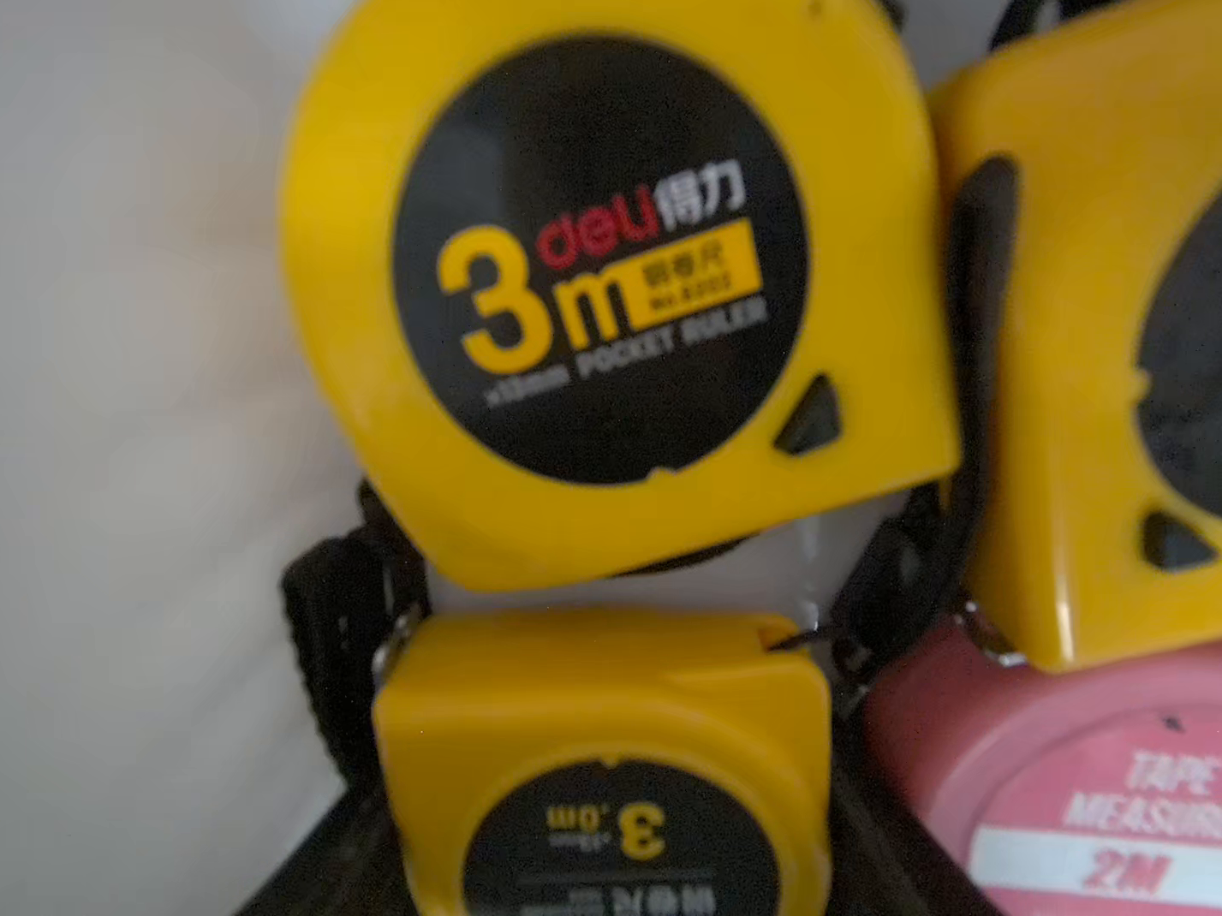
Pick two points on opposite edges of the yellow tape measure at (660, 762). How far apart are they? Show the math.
True span: about 5.4 cm
Edge pixels: (382, 762), (830, 762)
Span in the image = 830 - 382 = 448 px
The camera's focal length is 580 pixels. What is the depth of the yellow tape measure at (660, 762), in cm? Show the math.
Depth = focal length * true span / span in the image = 580 * 5.4 / 448 = 7.0 cm
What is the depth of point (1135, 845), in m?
0.07
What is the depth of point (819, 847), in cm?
7.1
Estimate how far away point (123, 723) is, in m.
0.10
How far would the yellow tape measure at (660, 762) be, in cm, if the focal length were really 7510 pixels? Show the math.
Depth = focal length * true span / span in the image = 7510 * 5.4 / 448 = 90.5 cm
